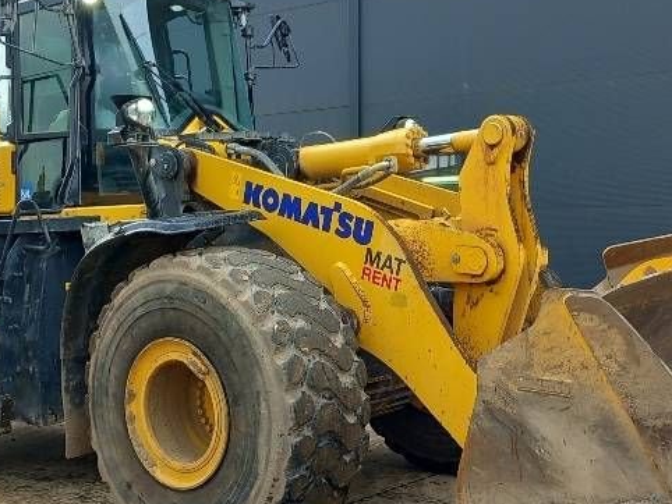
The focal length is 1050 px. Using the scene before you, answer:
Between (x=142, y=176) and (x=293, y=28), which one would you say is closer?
(x=142, y=176)

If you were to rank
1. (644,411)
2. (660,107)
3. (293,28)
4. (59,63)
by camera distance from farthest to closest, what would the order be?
(293,28)
(660,107)
(59,63)
(644,411)

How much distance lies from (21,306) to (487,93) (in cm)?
509

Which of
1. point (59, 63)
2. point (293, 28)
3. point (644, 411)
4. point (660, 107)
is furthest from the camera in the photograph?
point (293, 28)

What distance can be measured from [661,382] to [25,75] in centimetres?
415

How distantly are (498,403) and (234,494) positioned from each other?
1.33 meters

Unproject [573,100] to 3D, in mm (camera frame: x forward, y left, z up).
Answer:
(8621, -1947, 1235)

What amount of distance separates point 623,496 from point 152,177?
9.41ft

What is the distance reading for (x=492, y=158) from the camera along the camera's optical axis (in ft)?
13.8

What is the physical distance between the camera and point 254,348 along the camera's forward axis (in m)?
3.96

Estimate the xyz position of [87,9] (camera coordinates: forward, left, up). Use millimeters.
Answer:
(5421, 1261, 1232)

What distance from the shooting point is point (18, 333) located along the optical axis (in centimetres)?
532

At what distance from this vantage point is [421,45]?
964 centimetres

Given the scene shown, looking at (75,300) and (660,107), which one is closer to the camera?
(75,300)

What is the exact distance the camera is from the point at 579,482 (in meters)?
2.99

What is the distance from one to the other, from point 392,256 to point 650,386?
59.7 inches

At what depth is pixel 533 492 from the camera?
3.10m

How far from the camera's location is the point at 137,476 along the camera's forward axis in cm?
444

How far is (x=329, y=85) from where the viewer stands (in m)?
10.4

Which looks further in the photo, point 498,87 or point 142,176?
point 498,87

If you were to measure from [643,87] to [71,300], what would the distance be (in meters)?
5.17

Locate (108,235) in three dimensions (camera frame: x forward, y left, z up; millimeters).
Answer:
(4708, 1012, 69)

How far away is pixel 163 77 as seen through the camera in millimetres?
5664
